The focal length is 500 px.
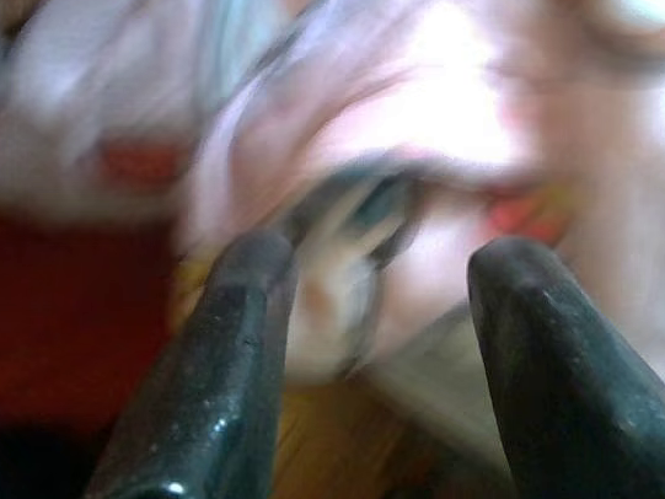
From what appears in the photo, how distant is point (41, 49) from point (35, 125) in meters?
0.042

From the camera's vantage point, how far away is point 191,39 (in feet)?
0.889

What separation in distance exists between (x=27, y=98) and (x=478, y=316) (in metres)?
0.282

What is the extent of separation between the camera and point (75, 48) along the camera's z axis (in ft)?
0.873

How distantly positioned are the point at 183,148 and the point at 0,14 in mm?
110

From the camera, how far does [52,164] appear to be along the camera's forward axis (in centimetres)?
29.5

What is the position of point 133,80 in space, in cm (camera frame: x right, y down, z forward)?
(-11.1, -9.4, 27.2)

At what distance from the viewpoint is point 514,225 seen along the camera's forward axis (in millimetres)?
239

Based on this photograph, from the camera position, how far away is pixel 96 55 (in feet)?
0.877

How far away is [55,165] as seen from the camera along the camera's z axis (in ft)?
0.968

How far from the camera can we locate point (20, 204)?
32.8 cm

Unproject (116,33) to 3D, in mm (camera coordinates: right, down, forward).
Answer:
(-119, -119, 268)

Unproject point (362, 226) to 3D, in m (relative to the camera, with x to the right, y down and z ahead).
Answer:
(0.015, -0.012, 0.250)

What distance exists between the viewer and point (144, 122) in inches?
11.05

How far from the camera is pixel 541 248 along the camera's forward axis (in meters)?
0.088

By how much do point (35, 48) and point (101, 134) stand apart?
5.4 cm

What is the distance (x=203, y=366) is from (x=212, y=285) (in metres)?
0.018

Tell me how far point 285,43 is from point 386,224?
0.414 ft
